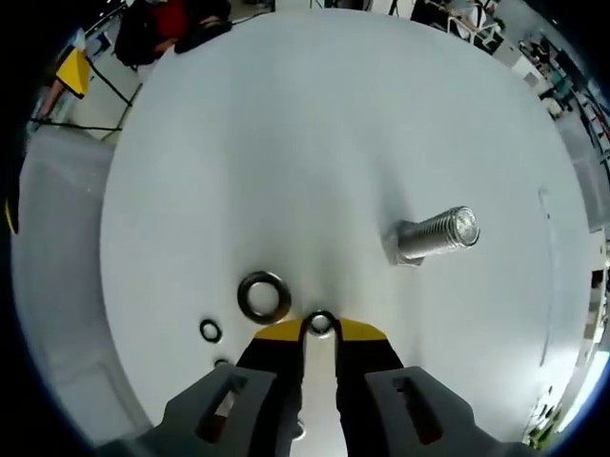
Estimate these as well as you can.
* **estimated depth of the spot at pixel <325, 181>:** 6 inches
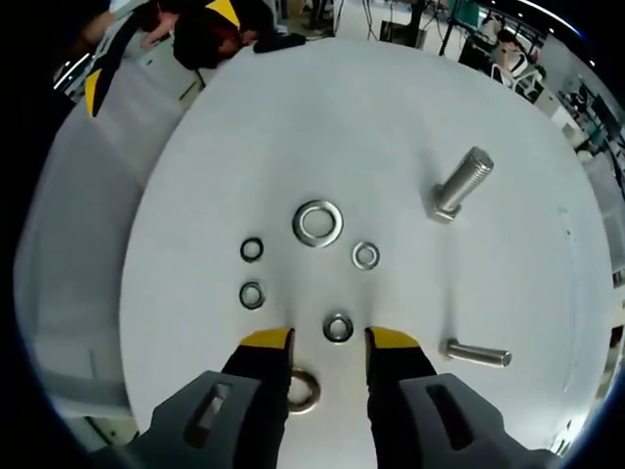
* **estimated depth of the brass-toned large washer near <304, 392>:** 4 inches
